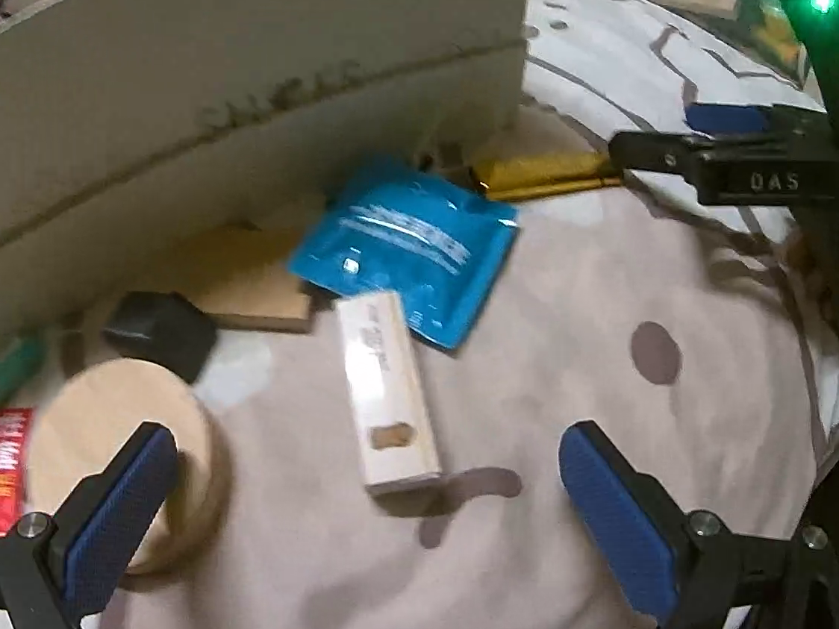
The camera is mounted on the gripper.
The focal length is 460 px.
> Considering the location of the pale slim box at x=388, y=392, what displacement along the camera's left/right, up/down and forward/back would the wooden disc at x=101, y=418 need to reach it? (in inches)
right: 3.4 in, up: 0.5 in, back: 0.1 in
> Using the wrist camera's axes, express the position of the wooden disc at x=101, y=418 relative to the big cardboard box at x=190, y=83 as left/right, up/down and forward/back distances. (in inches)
left: 0.9 in, down: 4.2 in, back: 0.4 in
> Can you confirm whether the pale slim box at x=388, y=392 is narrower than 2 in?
yes
